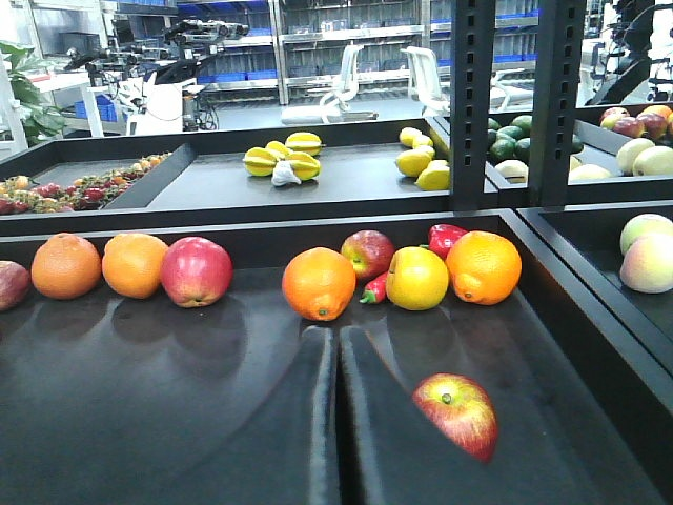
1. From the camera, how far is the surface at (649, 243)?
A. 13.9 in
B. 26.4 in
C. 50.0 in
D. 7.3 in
B
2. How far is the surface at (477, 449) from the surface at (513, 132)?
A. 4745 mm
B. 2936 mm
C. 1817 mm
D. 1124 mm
D
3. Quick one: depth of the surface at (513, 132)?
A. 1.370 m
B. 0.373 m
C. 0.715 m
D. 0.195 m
A
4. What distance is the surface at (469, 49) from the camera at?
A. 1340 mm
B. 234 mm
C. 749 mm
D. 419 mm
C
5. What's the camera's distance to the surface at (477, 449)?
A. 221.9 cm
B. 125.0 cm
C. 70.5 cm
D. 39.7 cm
D
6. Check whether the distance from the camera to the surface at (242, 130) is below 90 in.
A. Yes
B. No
A
